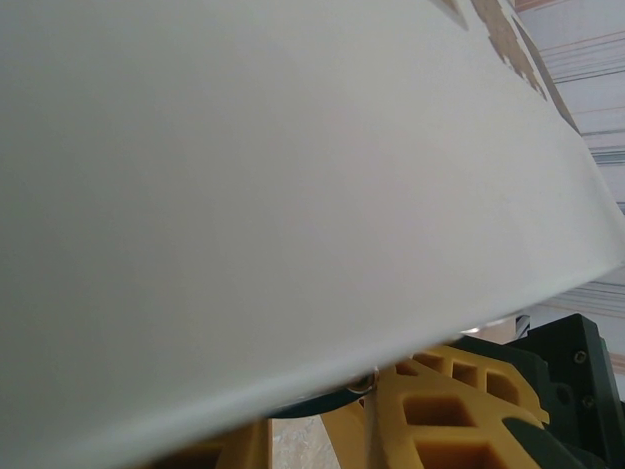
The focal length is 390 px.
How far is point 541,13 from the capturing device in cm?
53.0

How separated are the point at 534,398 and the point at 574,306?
0.57 meters

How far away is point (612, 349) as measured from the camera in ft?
1.86

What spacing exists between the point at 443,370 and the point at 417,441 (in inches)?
2.87

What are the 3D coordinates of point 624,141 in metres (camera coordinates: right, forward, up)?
(0.407, 0.504, 0.121)

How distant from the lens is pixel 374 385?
0.07 metres

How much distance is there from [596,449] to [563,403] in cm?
1.4

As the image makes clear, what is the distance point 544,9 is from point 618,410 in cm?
58.3

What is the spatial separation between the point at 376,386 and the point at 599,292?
2.079 feet

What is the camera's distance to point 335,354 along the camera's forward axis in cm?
5.4

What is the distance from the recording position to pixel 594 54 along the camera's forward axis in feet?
1.65

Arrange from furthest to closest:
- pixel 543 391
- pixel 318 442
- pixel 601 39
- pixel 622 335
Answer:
pixel 622 335, pixel 601 39, pixel 543 391, pixel 318 442

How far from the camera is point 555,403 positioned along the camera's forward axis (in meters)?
0.12

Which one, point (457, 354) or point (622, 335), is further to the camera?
point (622, 335)

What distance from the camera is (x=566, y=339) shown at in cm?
14.5

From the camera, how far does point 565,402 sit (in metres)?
0.13

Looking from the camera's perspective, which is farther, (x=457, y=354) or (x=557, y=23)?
(x=557, y=23)

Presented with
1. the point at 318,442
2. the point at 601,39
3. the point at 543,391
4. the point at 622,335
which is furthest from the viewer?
the point at 622,335

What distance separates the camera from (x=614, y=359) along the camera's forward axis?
567 mm

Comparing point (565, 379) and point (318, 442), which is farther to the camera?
point (565, 379)

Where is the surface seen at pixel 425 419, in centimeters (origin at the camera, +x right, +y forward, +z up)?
(1.9, 6.6, -3.1)

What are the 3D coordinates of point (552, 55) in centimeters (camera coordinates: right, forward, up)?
(33.2, 53.3, 24.8)
